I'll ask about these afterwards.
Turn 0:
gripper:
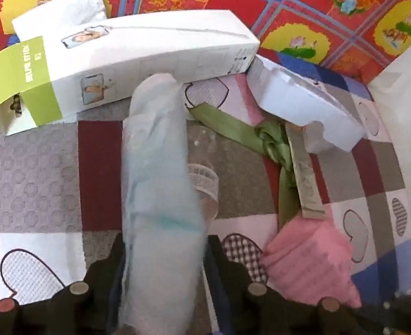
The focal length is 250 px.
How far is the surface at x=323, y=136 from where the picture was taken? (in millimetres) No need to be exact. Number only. 212
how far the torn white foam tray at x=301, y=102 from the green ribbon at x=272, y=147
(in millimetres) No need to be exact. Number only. 46
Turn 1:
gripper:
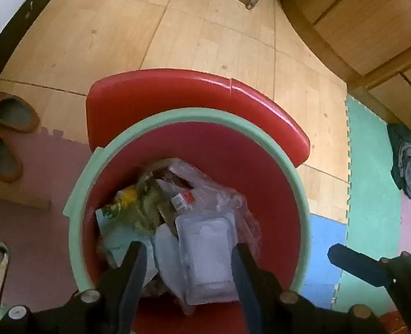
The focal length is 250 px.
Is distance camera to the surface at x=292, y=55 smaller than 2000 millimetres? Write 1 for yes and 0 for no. 1
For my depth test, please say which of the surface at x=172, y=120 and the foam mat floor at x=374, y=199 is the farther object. foam mat floor at x=374, y=199
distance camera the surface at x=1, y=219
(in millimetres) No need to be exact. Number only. 528
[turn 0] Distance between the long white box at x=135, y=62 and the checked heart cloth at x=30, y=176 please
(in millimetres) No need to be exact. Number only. 104
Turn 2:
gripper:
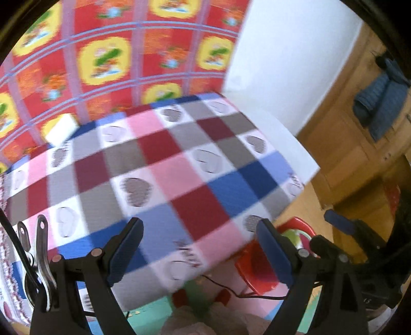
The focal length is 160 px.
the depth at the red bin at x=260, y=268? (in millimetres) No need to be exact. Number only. 640
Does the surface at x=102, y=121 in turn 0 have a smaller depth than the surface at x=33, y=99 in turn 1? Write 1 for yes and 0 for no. 1
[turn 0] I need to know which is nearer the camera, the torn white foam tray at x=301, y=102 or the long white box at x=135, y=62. long white box
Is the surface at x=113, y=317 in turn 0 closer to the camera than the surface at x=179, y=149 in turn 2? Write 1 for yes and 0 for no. 1
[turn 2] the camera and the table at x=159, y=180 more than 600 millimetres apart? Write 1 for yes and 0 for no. 0
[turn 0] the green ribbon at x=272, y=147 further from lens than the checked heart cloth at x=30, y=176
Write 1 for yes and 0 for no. 1
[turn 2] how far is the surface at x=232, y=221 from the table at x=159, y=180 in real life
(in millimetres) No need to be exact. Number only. 143
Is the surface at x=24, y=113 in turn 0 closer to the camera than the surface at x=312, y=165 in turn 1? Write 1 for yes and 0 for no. 1
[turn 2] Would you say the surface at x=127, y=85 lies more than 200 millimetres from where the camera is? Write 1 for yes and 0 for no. 1
